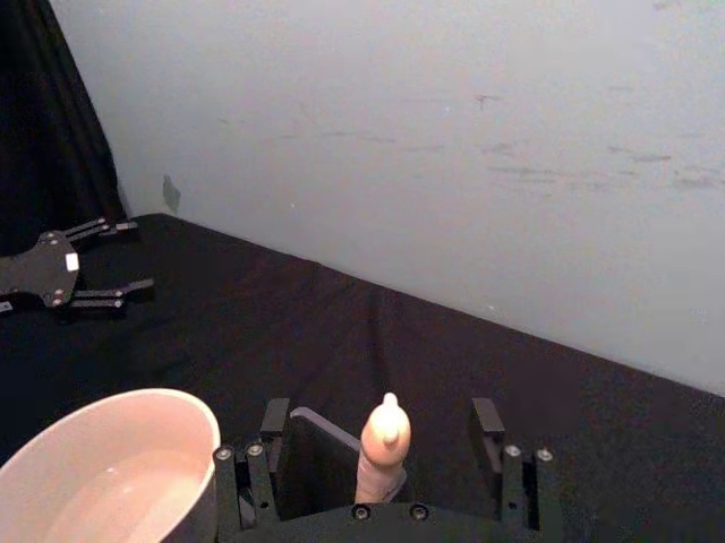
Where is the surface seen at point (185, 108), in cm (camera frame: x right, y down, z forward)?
(-26.0, -24.4, 65.8)

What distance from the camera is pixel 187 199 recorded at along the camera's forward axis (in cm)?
77.0

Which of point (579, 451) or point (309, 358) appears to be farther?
point (309, 358)

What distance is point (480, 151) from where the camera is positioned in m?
0.395

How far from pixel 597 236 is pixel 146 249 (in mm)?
636

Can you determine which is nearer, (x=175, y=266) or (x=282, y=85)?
(x=282, y=85)

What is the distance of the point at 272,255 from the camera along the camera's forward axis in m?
0.639

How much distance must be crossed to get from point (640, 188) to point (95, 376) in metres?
0.508

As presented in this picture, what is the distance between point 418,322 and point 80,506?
316 millimetres

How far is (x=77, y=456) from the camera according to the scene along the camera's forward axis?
29.3 centimetres

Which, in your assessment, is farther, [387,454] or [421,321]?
[421,321]

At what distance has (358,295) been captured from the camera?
519 mm

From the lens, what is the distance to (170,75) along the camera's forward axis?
0.644m

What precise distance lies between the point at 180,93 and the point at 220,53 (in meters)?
0.126

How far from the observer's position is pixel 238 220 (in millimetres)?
695

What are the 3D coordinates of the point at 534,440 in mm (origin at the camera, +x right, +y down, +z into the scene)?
(128, 125, 327)

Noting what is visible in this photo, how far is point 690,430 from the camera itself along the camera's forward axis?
1.051 feet

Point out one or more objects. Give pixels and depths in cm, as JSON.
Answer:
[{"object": "stirring spoon", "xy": [384, 451], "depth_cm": 14.9}]
